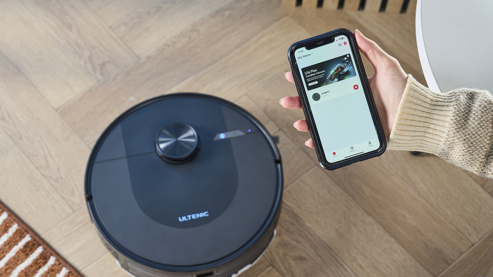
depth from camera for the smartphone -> 22.4 inches
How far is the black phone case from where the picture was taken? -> 22.3 inches
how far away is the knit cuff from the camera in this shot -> 22.3 inches
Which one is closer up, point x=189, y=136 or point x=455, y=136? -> Point x=455, y=136
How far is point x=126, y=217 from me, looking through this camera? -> 24.9 inches
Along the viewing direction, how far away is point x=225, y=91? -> 32.7 inches
